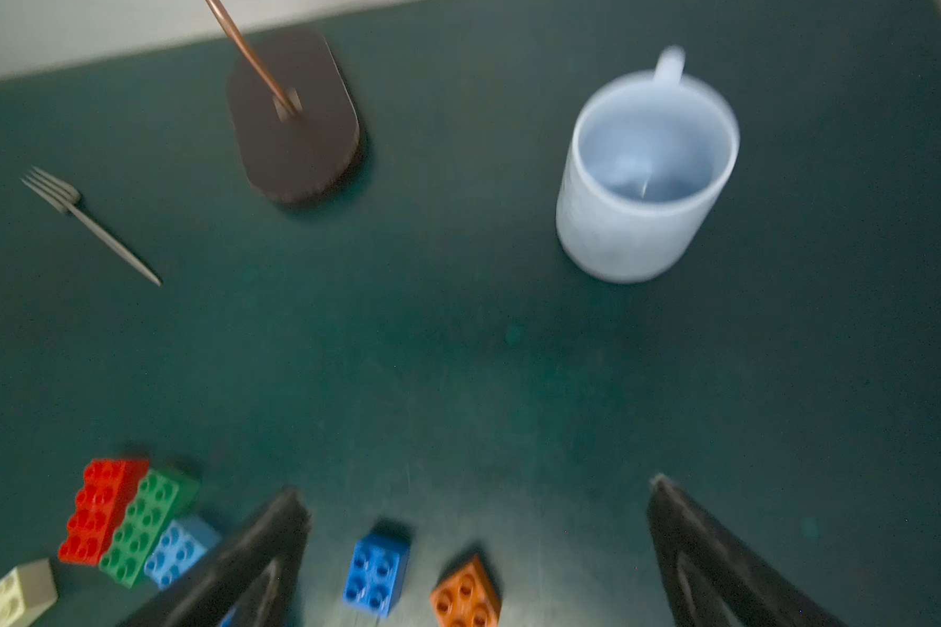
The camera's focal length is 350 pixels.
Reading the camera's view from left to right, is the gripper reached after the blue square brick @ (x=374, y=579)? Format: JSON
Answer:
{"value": "yes"}
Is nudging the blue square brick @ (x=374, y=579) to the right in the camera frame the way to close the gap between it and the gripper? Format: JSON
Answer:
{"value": "yes"}
